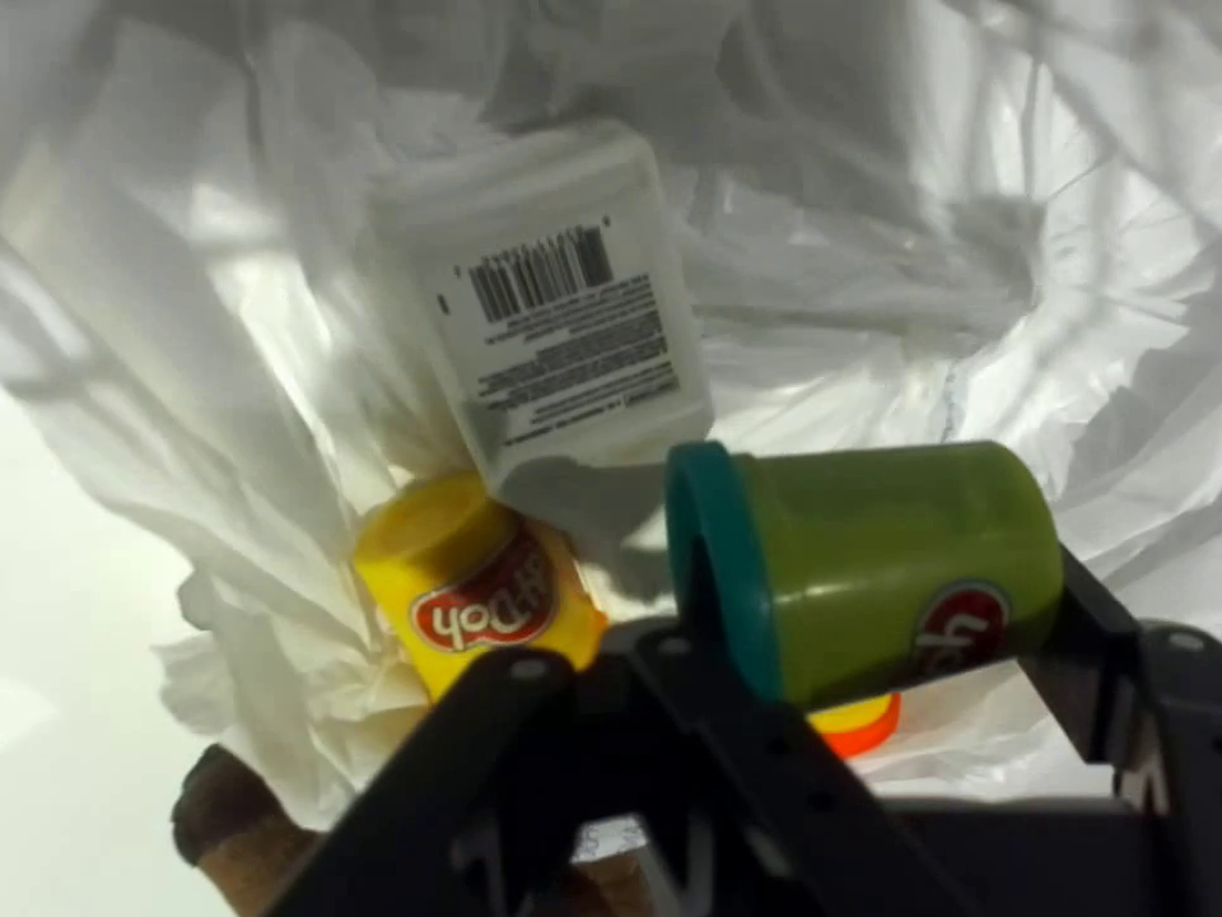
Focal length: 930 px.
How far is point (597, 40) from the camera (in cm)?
20.2
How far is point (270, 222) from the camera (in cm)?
20.0
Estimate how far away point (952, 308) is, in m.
0.227
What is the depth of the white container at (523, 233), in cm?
19.7
